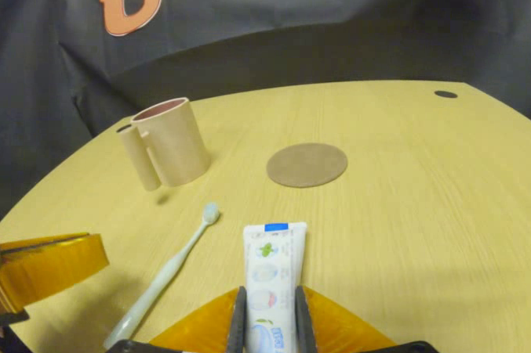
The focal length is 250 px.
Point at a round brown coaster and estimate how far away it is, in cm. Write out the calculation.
Position in the image: (307, 164)
Opposite edges: (266, 171), (347, 159)
Apparent size = sqrt((347 - 266)^2 + (171 - 159)^2) = 82 px
True size: about 9.2 cm
Distance = focal length * true size / apparent size = 250 * 9.2 / 82 = 28.0 cm
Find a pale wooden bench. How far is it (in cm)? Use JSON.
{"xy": [439, 207], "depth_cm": 18.3}
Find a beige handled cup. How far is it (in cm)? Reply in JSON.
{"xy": [172, 141], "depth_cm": 26.5}
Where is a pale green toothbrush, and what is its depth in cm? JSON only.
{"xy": [161, 279], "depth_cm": 17.0}
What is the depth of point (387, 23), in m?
0.440
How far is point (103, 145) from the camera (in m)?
0.558
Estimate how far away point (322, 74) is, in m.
0.585
